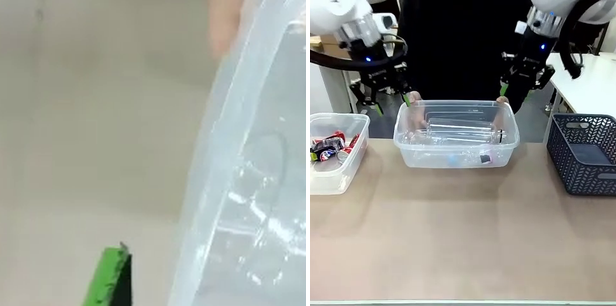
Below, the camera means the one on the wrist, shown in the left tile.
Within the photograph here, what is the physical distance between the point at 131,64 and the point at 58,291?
0.20 m

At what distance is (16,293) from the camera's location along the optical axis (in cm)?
41.6

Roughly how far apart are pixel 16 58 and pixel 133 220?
0.509 ft

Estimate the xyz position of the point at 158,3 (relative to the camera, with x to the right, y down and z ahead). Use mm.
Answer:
(3, -105, 348)

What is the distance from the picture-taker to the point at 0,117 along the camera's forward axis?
363mm

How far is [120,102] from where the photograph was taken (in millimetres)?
371

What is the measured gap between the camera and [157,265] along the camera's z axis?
1.383ft

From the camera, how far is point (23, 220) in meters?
0.39

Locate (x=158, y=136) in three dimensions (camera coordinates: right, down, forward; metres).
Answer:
(0.004, -0.013, 0.383)

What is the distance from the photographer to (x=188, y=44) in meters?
0.36

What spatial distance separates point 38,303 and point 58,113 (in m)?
0.17

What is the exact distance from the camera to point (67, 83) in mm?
361

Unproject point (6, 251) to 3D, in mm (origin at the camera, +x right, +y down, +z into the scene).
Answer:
(-120, 80, 401)

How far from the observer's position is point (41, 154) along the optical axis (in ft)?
1.24

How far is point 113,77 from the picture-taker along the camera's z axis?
1.193ft
